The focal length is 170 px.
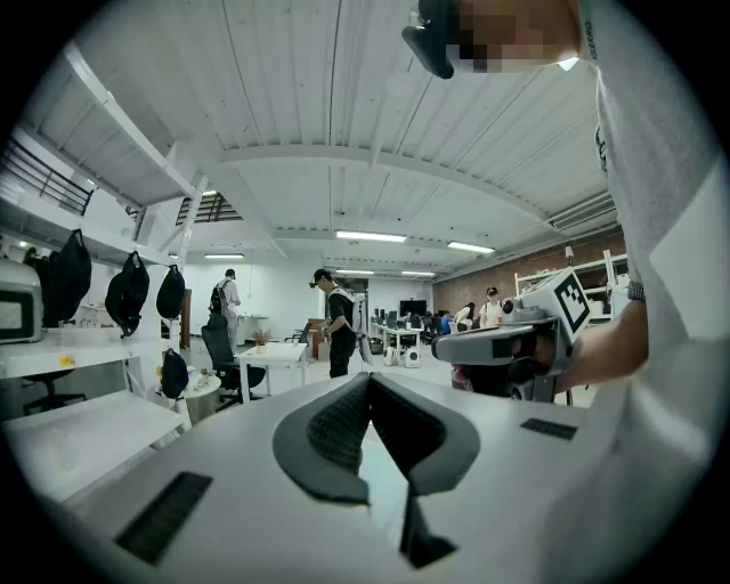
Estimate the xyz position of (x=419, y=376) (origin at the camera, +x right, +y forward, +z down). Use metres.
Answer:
(0.964, 2.847, 1.546)

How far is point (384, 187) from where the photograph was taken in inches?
83.74

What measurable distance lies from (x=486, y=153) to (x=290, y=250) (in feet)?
14.89

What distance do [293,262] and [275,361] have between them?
3.42 metres

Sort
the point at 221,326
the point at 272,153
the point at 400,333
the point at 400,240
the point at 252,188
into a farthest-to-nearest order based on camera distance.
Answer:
1. the point at 400,333
2. the point at 400,240
3. the point at 252,188
4. the point at 221,326
5. the point at 272,153

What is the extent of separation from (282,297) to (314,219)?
2.25m

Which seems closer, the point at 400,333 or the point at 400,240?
the point at 400,240

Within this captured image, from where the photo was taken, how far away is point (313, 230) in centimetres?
332.8

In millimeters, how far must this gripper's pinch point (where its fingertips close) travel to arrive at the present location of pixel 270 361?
1692

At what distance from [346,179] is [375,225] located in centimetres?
130.6

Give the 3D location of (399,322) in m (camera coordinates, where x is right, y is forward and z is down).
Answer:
(0.832, 4.122, 0.751)

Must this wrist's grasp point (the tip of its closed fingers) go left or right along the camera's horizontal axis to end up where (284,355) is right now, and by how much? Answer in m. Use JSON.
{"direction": "left", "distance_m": 0.822}

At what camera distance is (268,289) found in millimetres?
4117

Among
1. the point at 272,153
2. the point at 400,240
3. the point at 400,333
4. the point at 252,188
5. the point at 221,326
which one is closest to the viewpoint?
the point at 272,153

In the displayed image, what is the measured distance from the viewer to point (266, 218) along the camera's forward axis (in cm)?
273.0

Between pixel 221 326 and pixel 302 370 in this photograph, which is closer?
pixel 221 326

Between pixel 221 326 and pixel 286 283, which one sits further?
pixel 286 283

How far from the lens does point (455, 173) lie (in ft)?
5.48

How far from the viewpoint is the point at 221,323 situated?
5.523ft

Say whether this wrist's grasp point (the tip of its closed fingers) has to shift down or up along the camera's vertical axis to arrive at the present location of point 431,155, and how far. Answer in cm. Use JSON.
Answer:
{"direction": "up", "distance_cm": 155.3}

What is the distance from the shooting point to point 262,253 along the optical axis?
4.20 m

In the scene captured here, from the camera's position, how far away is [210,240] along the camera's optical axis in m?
3.34

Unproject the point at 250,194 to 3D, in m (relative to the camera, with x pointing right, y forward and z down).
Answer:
(-1.670, 2.018, -1.410)

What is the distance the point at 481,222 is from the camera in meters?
2.81

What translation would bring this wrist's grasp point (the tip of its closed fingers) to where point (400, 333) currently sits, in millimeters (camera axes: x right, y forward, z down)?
(777, 3629, 888)

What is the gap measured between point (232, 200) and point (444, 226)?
11.711ft

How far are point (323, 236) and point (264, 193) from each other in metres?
1.45
